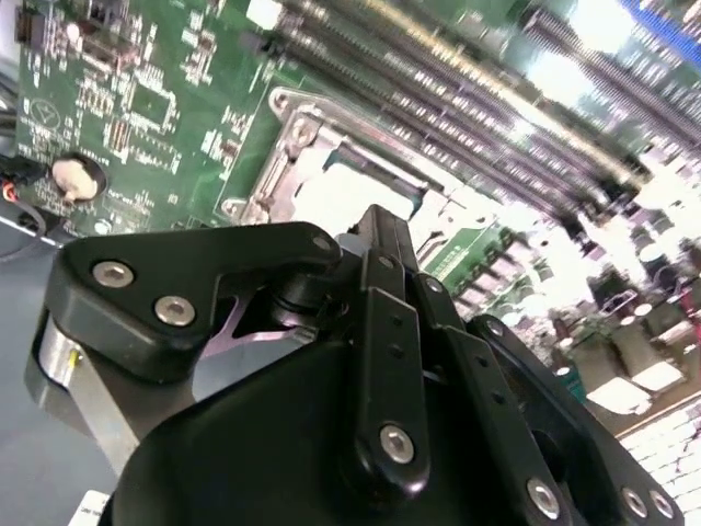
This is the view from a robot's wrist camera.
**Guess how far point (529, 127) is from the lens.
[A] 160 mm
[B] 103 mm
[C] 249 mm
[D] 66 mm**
[A]

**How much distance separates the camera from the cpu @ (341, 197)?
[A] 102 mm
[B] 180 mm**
[B]

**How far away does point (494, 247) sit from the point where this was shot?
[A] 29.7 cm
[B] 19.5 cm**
[B]

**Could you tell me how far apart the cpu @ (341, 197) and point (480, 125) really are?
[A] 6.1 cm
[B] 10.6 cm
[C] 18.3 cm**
[A]

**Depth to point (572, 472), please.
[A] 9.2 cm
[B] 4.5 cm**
[A]

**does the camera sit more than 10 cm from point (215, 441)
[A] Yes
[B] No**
[B]

